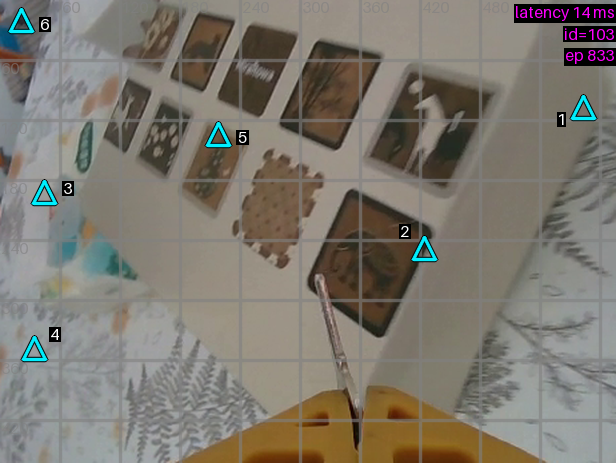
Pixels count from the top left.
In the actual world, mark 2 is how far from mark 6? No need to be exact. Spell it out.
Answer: thirty-two inches
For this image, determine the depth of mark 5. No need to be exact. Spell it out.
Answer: ten inches
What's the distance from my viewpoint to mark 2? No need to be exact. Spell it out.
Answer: six inches
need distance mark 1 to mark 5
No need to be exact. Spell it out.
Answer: six inches
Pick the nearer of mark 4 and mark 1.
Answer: mark 1
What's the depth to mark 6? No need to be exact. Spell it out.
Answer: thirty-one inches
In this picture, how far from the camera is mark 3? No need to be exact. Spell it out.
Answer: sixteen inches
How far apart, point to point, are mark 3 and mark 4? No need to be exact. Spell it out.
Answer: seven inches
